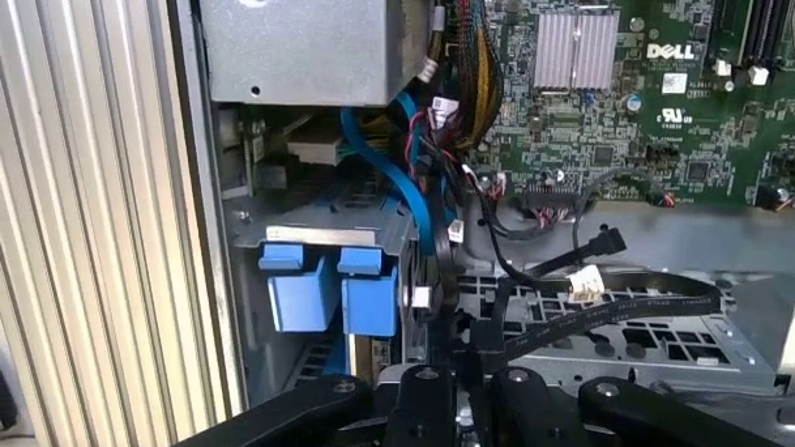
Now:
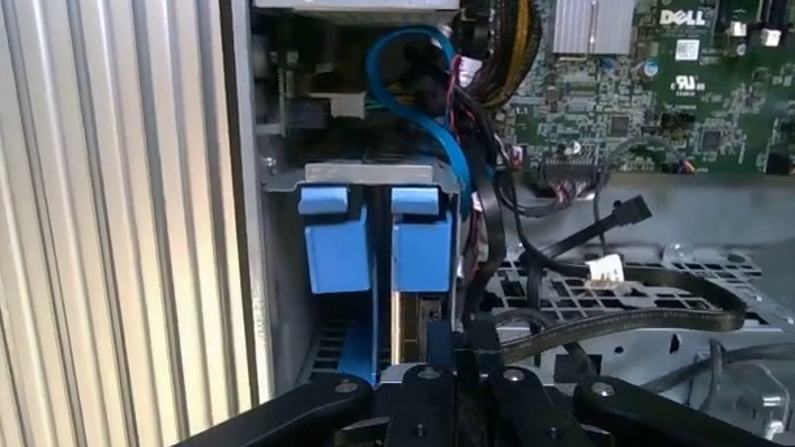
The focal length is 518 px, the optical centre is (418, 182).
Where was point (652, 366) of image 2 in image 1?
hidden
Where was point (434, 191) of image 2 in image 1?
[377, 252]
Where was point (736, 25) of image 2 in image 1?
[721, 64]
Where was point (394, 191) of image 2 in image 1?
[343, 251]
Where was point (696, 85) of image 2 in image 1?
[683, 118]
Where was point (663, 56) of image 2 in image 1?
[649, 90]
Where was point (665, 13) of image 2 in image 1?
[652, 47]
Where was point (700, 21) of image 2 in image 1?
[688, 55]
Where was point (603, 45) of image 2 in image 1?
[585, 79]
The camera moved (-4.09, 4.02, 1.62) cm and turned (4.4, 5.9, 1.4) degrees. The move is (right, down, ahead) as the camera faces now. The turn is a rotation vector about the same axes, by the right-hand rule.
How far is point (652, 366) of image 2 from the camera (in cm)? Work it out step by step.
Same point in image 1: hidden, so can't triangulate
Depth ≈ 26.2 cm
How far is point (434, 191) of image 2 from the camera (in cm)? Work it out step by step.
Same point in image 1: (377, 252)
Lens distortion: small
Corrected for the turn = (377, 252) rotated by (-4.4, -5.9, -1.4) degrees = (324, 296)
Parallax in x = 324 − 434 = -110 px
Pixels from centre = 324 − 418 = -94 px
Depth = (focal length × move right − pixels from centre × move ahead) / parallax = (518 × (-4.09) − (-94) × 1.62) / (-110) = (-2118.62 − (-152.28)) / (-110) = -1966.34 / (-110) = 17.9 cm
